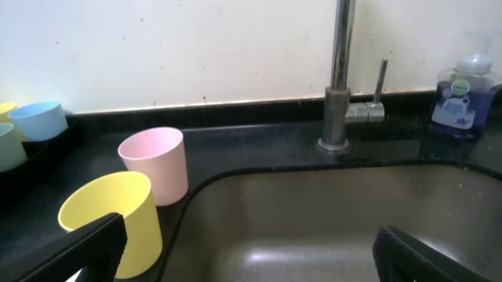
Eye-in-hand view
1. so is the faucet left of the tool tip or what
Nope
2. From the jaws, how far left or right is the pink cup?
Left: 0.112 m
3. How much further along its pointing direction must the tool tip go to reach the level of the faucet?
0.303 m
